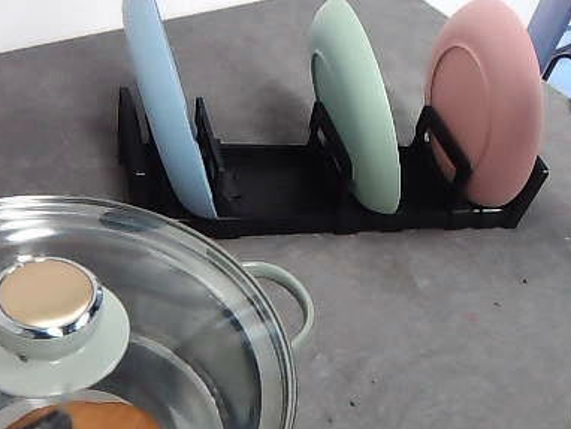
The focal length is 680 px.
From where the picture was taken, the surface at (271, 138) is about 76 centimeters away.
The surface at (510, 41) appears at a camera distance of 58 centimeters.
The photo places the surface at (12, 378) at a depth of 30 centimeters.
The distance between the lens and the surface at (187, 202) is 56 centimeters.
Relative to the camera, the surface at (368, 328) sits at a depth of 58 centimeters.
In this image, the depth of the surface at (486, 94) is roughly 60 centimeters.
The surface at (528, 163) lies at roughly 61 centimeters from the camera.
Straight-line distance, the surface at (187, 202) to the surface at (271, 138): 22 centimeters.
